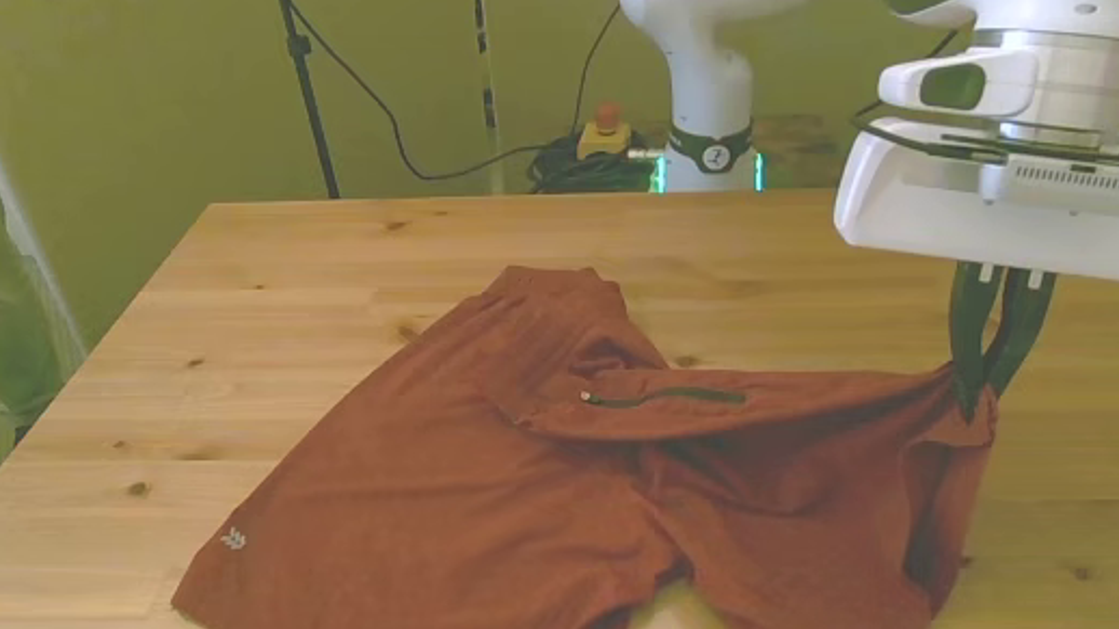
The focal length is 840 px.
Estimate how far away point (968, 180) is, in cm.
46.2
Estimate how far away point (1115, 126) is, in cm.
42.6
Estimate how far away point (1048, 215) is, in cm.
45.7
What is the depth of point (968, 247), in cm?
46.8
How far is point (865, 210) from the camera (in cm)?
47.1
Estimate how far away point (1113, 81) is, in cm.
41.7
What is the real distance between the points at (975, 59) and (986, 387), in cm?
18.9
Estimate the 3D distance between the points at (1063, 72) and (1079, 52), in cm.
1.1
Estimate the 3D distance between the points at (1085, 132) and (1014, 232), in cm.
6.1
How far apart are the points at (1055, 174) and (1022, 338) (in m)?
0.094
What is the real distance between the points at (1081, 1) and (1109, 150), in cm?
8.3
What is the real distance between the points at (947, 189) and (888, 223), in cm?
3.5
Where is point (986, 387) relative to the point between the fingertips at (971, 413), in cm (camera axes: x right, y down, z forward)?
0.3, -1.7, -1.3
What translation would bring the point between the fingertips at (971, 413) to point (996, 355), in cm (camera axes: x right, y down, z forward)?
0.6, -3.7, -2.0
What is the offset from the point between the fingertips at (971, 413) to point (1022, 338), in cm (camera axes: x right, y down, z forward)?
1.8, -4.8, -2.5
